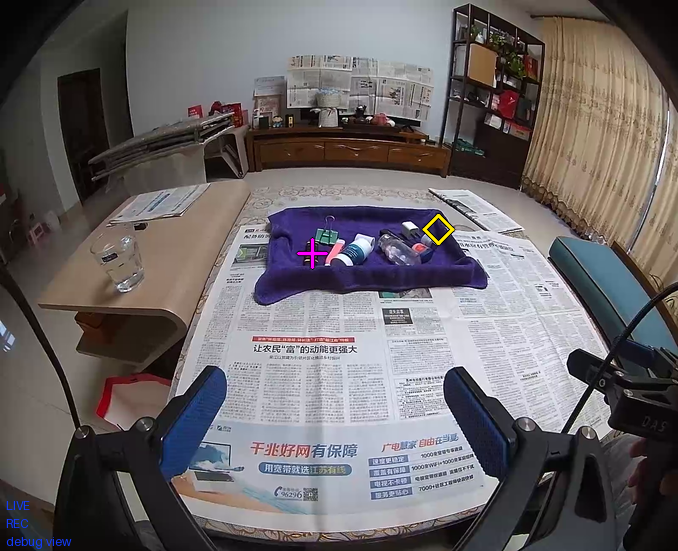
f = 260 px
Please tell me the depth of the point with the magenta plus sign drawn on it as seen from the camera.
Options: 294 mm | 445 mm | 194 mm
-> 445 mm
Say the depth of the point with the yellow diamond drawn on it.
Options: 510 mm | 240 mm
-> 510 mm
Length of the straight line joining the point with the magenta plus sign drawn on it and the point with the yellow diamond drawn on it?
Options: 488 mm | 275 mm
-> 275 mm
